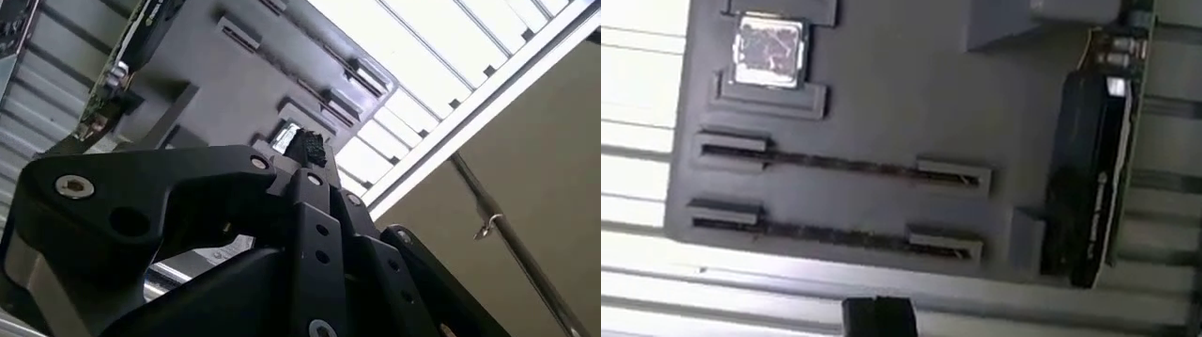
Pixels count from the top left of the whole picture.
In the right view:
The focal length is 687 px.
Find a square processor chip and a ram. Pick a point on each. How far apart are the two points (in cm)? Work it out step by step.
Square processor chip: at (773, 47), depth ~ 34.0 cm
Ram: at (840, 163), depth ~ 35.1 cm
Offset in the image plane ~ 6.7 cm
Depth offset = 35.1 - 34.0 = 1.1 cm
Straight-line distance = sqrt(offset in the image plane**2 + depth offset**2) = sqrt(6.7**2 + 1.1**2) = 6.8 cm
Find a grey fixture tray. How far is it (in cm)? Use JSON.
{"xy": [904, 80], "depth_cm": 35.1}
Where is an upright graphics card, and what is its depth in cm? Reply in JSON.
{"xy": [1095, 170], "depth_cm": 28.0}
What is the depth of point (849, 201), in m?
0.352
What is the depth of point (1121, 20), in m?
0.288
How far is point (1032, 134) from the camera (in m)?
0.351
